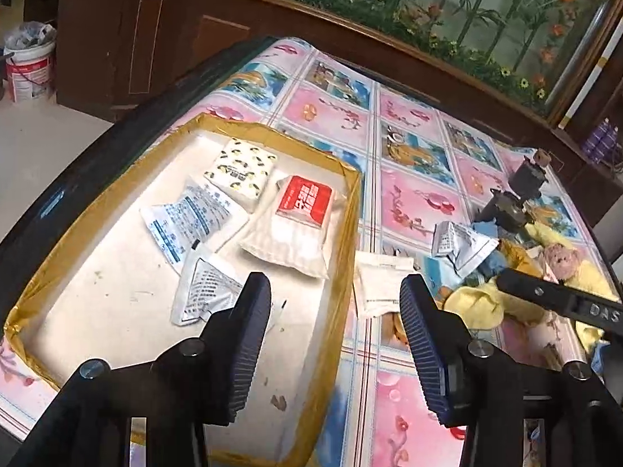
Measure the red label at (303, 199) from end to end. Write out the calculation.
Real size ≈ 4.0 cm
Opposite edges: (284, 193), (327, 208)
Size in the image = sqrt((327 - 284)^2 + (208 - 193)^2) = 46 px
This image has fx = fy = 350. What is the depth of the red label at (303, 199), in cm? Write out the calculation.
Distance from the camera = focal length * real size / size in the image = 350 * 4.0 / 46 = 30.4 cm
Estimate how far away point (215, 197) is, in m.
0.290
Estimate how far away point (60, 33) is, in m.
1.102
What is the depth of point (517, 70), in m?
1.358
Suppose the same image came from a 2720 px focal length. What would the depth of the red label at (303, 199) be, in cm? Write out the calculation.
Distance from the camera = focal length * real size / size in the image = 2720 * 4.0 / 46 = 236.5 cm
